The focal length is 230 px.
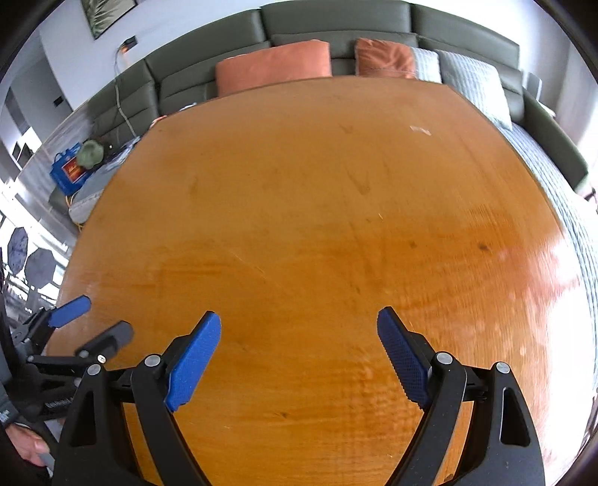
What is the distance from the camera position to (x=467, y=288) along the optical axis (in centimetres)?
13.7

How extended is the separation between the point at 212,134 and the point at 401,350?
37.7 cm

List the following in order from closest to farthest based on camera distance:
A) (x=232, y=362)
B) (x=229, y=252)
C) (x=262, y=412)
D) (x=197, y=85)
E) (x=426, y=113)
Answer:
1. (x=262, y=412)
2. (x=232, y=362)
3. (x=229, y=252)
4. (x=426, y=113)
5. (x=197, y=85)

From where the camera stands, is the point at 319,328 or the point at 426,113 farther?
the point at 426,113

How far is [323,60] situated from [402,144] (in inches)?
35.28

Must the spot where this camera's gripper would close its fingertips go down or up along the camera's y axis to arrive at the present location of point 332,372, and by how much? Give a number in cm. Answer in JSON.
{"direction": "down", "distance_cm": 3.9}

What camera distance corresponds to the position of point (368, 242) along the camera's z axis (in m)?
0.172

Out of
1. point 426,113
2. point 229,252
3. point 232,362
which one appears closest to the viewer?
point 232,362

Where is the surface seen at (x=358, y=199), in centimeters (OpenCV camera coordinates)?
(5.2, -4.7, 19.5)

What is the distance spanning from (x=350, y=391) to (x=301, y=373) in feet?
0.109

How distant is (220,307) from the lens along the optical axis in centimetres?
16.4

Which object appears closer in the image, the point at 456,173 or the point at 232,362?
the point at 232,362

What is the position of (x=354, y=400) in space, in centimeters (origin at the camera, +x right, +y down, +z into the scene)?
(3.3, 9.1, 11.7)

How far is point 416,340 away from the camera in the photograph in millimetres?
80

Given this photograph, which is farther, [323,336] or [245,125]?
[245,125]

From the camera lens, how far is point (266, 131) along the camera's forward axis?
11.26 inches

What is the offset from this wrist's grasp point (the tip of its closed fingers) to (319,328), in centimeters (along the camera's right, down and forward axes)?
(1.2, 1.3, 1.6)

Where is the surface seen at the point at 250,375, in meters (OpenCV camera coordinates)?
(-0.033, 0.082, 0.135)

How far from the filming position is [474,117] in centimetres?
25.6

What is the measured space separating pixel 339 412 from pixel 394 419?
0.036 meters

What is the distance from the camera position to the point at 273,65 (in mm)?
763

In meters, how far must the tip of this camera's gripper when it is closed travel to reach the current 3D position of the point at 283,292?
0.037

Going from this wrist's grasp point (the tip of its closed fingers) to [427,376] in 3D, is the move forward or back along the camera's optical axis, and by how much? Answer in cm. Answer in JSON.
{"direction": "back", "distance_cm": 6.7}

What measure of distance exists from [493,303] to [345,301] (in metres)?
0.121

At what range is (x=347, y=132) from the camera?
254 mm

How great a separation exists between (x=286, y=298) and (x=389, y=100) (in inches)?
13.85

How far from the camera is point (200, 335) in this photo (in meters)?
0.088
